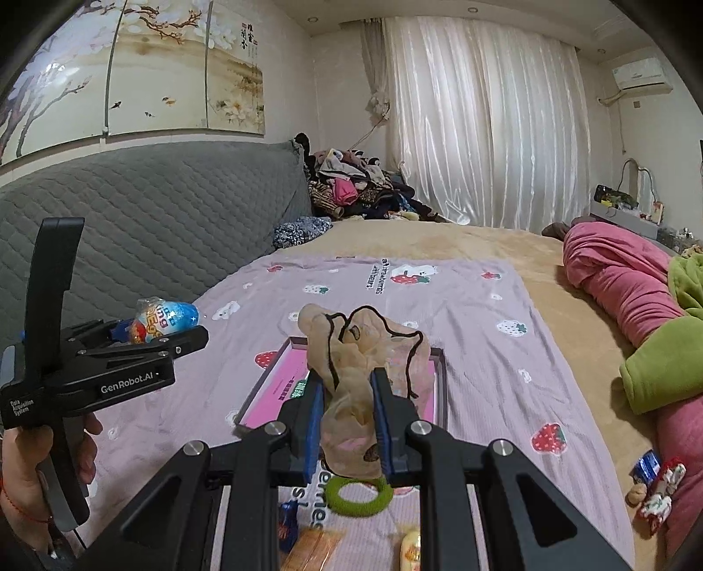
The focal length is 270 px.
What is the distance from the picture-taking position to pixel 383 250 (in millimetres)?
1098

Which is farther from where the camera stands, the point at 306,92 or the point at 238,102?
the point at 306,92

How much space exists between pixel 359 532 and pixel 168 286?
0.86 m

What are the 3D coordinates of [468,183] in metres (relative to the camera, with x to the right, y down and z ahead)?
(1.101, -1.146, 2.137)

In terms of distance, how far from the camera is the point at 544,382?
0.38 m

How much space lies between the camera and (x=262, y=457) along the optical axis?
0.197 ft

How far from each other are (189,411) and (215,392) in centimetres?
6.7

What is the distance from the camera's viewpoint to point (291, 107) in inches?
70.43

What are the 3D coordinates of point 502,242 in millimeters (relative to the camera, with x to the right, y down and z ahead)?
(758, -320, 1151)

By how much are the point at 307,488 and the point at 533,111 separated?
10.198 ft

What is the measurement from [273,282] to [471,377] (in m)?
0.64

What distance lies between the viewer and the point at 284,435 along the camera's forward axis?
0.228 ft

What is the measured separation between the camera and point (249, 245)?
115.0 cm

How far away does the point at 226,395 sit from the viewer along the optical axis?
1.435ft

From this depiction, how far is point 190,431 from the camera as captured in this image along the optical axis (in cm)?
35.5

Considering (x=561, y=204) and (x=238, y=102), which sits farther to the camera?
(x=561, y=204)

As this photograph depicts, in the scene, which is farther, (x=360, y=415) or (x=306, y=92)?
(x=306, y=92)
